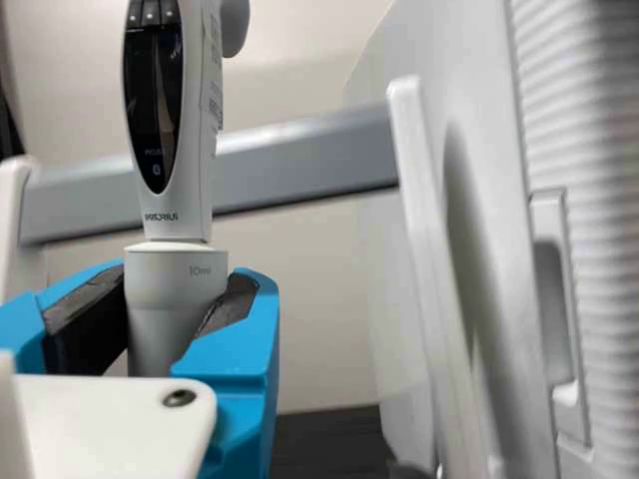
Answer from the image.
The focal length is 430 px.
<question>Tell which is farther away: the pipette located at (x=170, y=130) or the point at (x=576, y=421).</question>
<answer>the point at (x=576, y=421)</answer>
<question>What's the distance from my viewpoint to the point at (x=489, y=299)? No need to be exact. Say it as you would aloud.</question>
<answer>twenty-five centimetres</answer>
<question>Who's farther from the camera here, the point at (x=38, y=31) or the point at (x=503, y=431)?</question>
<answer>the point at (x=38, y=31)</answer>
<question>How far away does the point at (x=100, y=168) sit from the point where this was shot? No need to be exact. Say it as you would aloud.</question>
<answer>twenty-nine centimetres</answer>
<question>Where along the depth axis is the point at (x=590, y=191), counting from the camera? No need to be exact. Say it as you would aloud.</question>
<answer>seventeen centimetres</answer>
